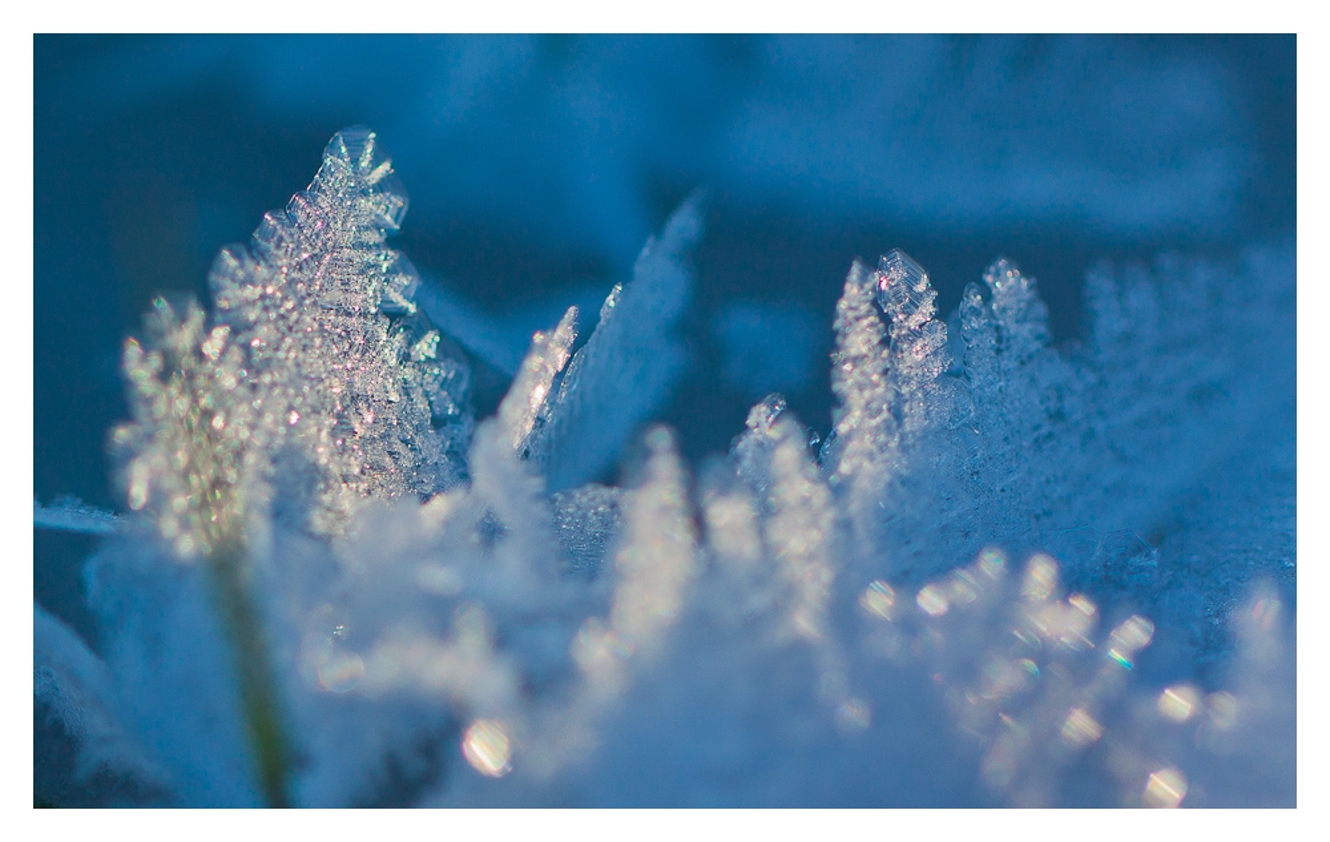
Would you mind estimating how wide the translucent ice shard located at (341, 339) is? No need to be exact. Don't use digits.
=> Eight millimetres
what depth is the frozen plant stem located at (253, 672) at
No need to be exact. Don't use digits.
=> Thirty-six millimetres
